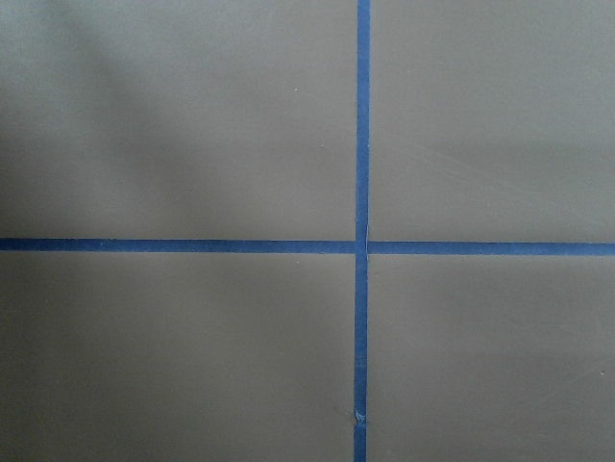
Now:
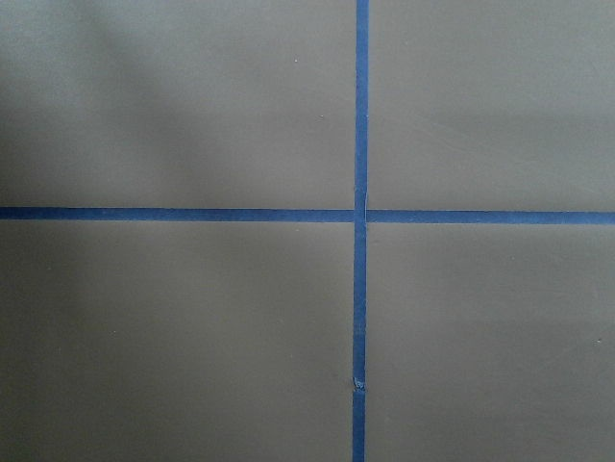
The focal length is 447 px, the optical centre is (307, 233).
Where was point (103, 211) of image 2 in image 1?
[101, 242]
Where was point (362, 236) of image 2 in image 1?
[363, 267]
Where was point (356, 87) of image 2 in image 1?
[357, 116]
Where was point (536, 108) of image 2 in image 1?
[540, 138]
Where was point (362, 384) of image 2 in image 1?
[363, 417]
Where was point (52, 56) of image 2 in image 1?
[48, 85]
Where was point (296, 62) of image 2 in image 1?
[296, 91]
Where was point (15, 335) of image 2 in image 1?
[13, 367]
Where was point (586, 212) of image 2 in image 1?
[590, 243]
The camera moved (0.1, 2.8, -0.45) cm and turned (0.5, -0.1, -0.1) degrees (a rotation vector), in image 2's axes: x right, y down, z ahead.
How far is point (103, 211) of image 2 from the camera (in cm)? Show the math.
Match in image 1: (101, 242)
Lens distortion: small
Corrected for the turn = (101, 242) rotated by (-0.5, 0.1, 0.1) degrees = (102, 246)
Shift in y = 246 − 211 = 35 px
Pixels from centre = 246 − 233 = 13 px
Depth = (focal length × move down − pixels from centre × move ahead) ÷ shift = (447 × 2.8 − 13 × (-0.45)) ÷ 35 = (1251.6 − (-5.85)) ÷ 35 = 1257.45 ÷ 35 = 35.9 cm
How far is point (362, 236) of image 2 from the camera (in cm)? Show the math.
Match in image 1: (363, 267)
Lens distortion: small
Corrected for the turn = (363, 267) rotated by (-0.5, 0.1, 0.1) degrees = (364, 271)
Shift in y = 271 − 236 = 35 px
Pixels from centre = 271 − 233 = 38 px
Depth = (focal length × move down − pixels from centre × move ahead) ÷ shift = (447 × 2.8 − 38 × (-0.45)) ÷ 35 = (1251.6 − (-17.1)) ÷ 35 = 1268.7 ÷ 35 = 36.2 cm
